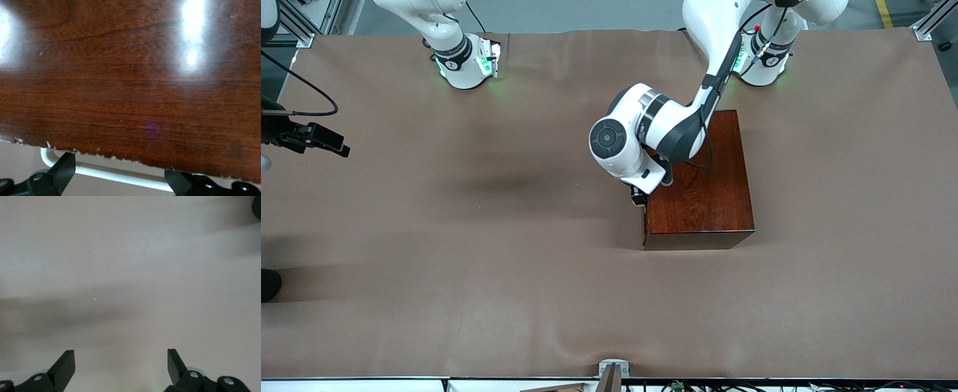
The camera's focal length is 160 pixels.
Quick one: depth of the white handle near column 117, row 174 in centimeters? Roughly is fine. Reply in plain English.

16 cm, roughly.

